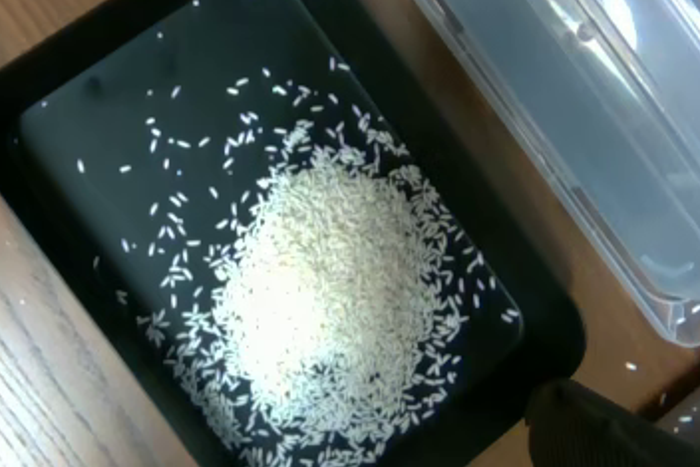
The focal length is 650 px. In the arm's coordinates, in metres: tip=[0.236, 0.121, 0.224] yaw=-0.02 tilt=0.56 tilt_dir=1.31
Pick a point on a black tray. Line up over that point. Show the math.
Black tray: at (60, 108)
Spot straight below the gripper: (183, 295)
Gap right in the image ~ -0.062 m
Gap up in the image ~ 0.092 m
Image right, in the arm's axes = (cos(yaw), sin(yaw)) = (cos(-0.02), sin(-0.02)) = (1.000, -0.020)
Image up, in the arm's axes = (-sin(yaw), cos(yaw)) = (0.020, 1.000)
Move = gap right * image right + gap up * image up = -0.062 * (1.000, -0.020) + 0.092 * (0.020, 1.000) = (-0.060, 0.093) m
New position = tip + move = (0.236, 0.121) + (-0.060, 0.093) = (0.176, 0.214) m
Length of the move = sqrt((-0.060)**2 + 0.093**2) = 0.111 m
Lined up to begin with (within 0.02 m)? 0.111 >= 0.02, so no
